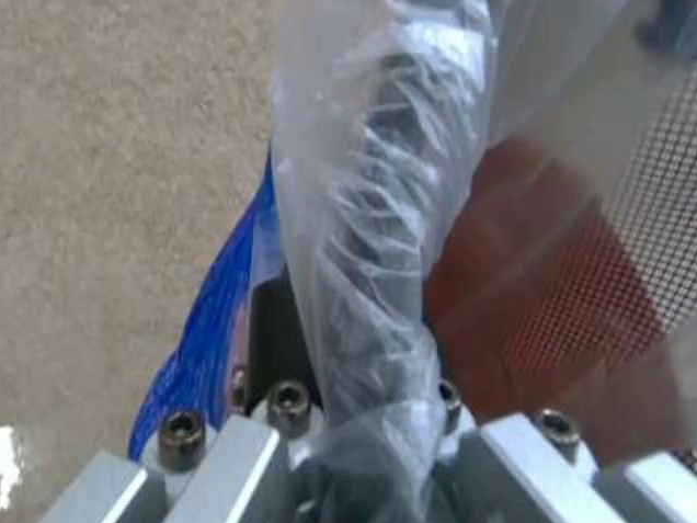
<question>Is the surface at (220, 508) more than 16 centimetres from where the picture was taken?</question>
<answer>No</answer>
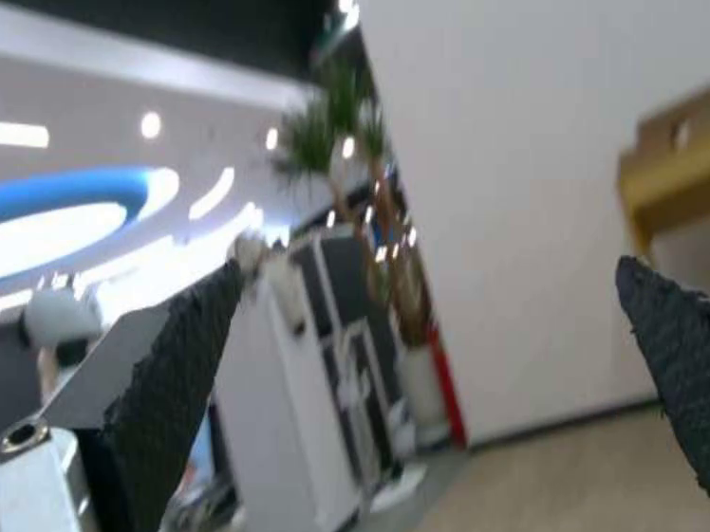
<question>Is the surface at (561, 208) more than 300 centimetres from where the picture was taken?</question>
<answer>No</answer>
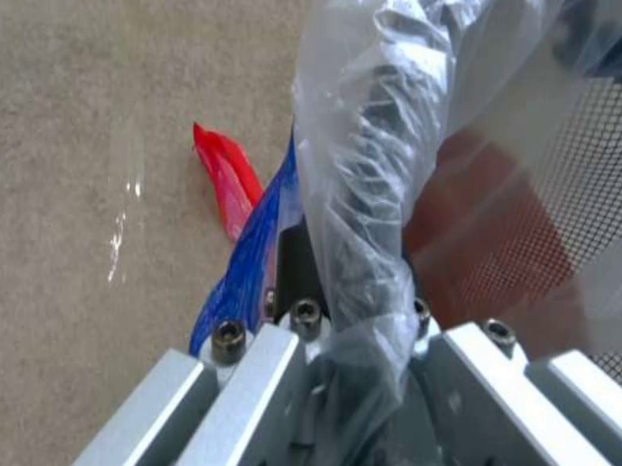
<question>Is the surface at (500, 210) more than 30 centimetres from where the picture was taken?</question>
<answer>No</answer>
